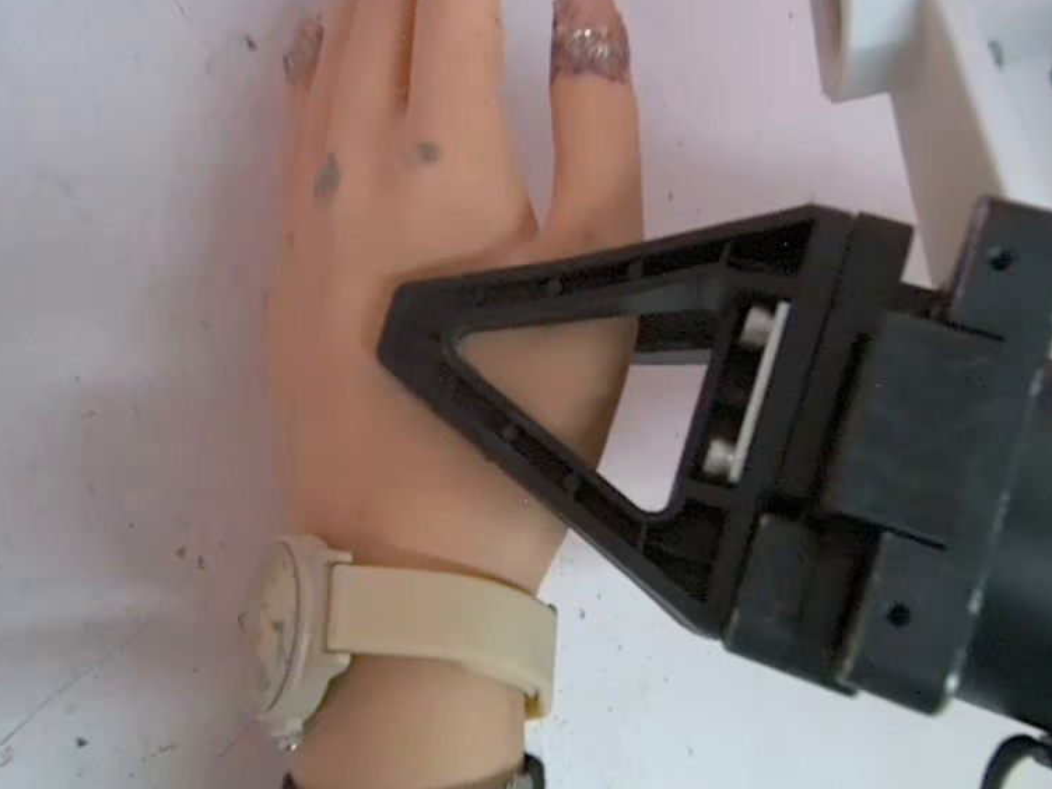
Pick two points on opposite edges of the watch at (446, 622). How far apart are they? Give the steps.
Physical span: about 5.9 cm
Opposite edges: (253, 647), (554, 609)
Apparent span = sqrt((554 - 253)^2 + (647 - 609)^2) = 303 px
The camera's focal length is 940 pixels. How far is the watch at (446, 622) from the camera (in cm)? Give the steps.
Depth = focal length * physical span / apparent span = 940 * 5.9 / 303 = 18.3 cm
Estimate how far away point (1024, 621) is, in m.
0.145
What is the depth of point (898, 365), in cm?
13.4
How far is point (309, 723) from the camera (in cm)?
17.7
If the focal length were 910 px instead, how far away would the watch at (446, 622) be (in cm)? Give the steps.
Depth = focal length * physical span / apparent span = 910 * 5.9 / 303 = 17.7 cm
